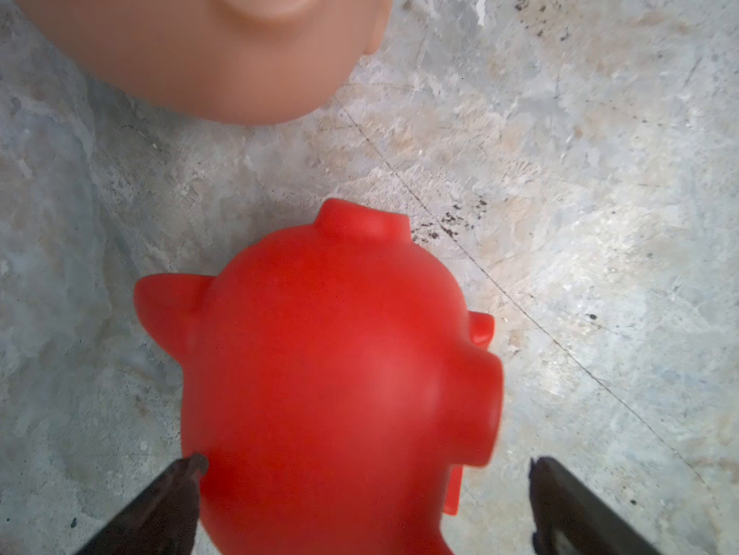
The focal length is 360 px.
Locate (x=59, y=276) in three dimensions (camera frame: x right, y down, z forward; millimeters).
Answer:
(-176, -1, 200)

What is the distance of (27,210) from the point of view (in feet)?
0.638

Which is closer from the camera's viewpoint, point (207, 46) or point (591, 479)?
point (207, 46)

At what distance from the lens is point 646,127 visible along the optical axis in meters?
0.161

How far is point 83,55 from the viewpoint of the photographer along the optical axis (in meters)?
0.105

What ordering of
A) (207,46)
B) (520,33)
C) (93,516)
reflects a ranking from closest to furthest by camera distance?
(207,46), (520,33), (93,516)

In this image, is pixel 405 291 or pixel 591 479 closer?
pixel 405 291

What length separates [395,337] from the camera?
8.9 centimetres

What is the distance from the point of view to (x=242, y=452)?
91 millimetres

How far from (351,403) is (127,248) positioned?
17.1 centimetres

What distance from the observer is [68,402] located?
0.707ft

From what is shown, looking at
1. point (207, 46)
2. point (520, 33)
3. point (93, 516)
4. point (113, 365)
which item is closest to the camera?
point (207, 46)

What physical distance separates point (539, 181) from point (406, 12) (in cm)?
9.5

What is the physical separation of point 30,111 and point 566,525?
10.98 inches

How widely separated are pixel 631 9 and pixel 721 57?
0.043 meters

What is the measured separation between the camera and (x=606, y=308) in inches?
6.99

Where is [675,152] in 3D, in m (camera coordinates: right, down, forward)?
(0.137, -0.053, 0.162)

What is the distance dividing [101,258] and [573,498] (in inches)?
9.09

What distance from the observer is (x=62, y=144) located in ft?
0.611

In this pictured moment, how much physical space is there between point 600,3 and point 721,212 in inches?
4.06

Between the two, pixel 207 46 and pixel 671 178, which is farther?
pixel 671 178

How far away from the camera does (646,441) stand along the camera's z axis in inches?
7.45

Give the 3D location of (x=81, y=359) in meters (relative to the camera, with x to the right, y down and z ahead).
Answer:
(-0.169, 0.044, 0.209)
